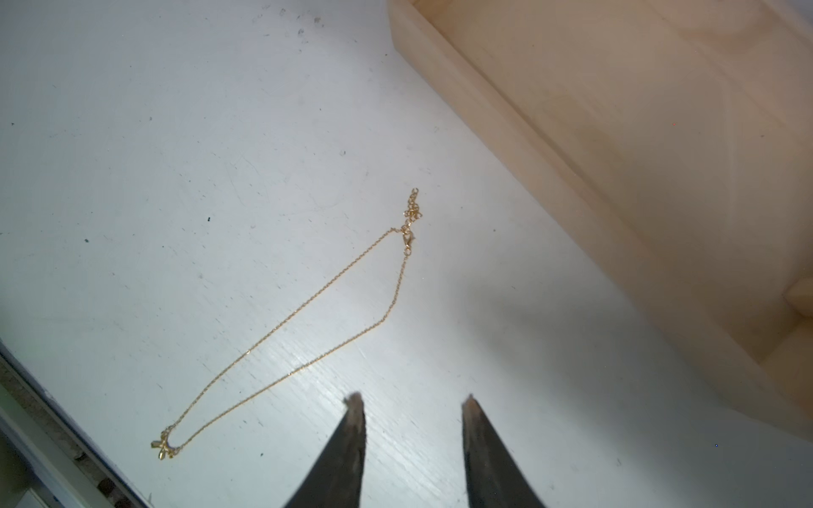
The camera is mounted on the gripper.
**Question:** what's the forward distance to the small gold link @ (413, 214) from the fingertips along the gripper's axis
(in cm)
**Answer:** 11.7

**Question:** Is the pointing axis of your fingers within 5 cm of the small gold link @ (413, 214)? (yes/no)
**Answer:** yes

